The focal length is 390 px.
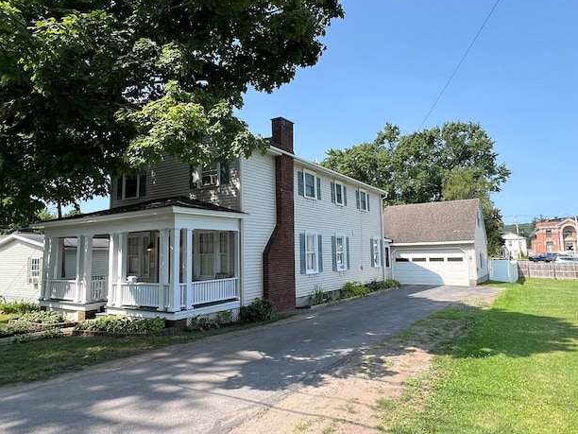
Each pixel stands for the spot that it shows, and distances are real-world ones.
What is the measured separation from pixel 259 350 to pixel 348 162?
124 feet

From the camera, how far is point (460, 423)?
4722mm

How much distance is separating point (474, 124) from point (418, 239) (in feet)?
91.6

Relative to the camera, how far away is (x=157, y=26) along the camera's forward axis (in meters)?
9.31

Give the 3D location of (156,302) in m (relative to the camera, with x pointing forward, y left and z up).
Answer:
(11.60, 3.98, -2.55)

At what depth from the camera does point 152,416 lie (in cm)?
508

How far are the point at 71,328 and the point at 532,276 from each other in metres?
33.5

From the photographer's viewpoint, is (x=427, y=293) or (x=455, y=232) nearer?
(x=427, y=293)

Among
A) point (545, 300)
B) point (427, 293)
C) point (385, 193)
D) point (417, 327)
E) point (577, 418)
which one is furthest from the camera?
point (385, 193)

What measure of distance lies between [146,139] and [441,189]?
1718 inches

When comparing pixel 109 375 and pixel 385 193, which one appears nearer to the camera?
pixel 109 375

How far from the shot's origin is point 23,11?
798 cm

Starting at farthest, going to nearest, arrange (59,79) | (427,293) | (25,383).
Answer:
(427,293) → (59,79) → (25,383)

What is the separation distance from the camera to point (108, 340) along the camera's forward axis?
32.8ft

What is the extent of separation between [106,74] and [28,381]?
6.31m

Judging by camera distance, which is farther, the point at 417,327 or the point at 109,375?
the point at 417,327

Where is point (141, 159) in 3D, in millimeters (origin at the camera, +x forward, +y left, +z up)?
(7753, 2969, 1156)

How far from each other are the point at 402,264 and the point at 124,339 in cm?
2208

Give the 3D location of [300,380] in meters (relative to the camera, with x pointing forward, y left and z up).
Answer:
(6.60, -0.20, -2.78)

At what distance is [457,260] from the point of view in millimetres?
26352

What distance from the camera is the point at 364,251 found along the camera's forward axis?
75.4ft

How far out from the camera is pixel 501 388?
6.00m

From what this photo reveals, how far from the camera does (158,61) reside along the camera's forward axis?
8.44 meters
